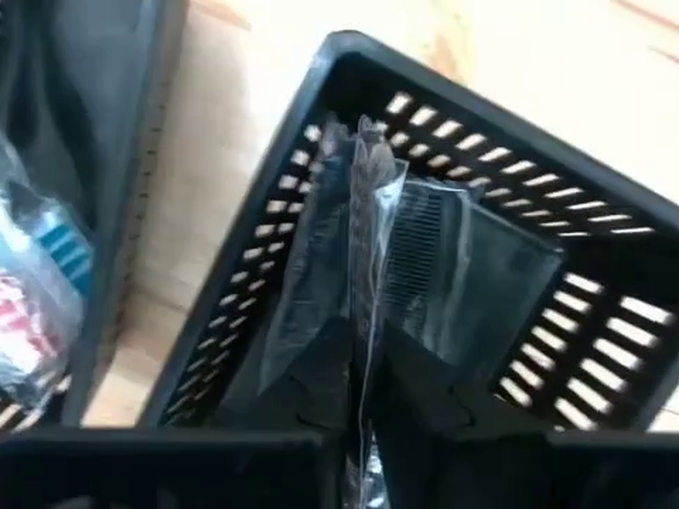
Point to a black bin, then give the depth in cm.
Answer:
[655, 284], 12.8 cm

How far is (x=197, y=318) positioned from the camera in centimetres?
10.9

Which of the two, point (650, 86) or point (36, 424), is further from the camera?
point (650, 86)

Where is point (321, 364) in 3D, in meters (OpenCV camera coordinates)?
(-0.003, 0.018, 0.077)

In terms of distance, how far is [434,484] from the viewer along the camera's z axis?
0.205 ft

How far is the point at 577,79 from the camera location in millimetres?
154

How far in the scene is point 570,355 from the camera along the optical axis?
5.62 inches

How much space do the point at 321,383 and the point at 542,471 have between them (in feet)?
0.122

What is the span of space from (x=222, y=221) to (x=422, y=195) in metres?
0.069

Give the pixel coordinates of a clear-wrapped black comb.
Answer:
[436,276]

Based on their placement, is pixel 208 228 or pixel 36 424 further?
pixel 208 228

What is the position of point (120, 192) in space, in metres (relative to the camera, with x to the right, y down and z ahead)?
(-0.051, -0.014, 0.105)

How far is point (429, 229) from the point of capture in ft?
0.506

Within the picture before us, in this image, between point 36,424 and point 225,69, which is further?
point 225,69

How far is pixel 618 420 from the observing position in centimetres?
12.1

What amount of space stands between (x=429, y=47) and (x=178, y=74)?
0.272 ft

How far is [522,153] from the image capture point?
0.110 meters

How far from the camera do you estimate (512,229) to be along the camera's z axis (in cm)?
15.5

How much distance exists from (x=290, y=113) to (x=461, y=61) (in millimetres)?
79
